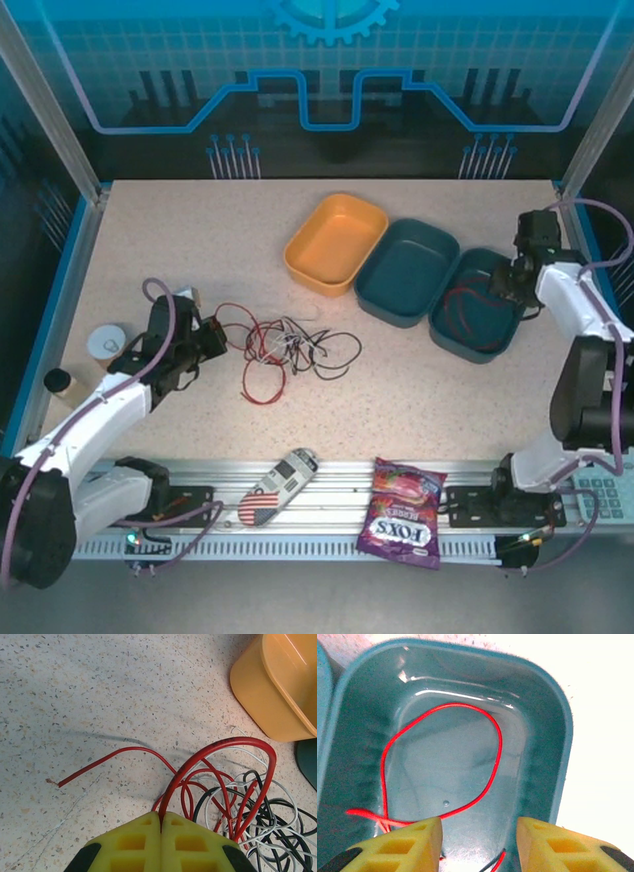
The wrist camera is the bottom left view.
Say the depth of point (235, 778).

243mm

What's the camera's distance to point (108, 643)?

205mm

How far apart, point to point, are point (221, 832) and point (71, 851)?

156mm

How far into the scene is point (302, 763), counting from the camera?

295mm

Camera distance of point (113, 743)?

186mm

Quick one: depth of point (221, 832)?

219mm

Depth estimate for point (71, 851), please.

153mm

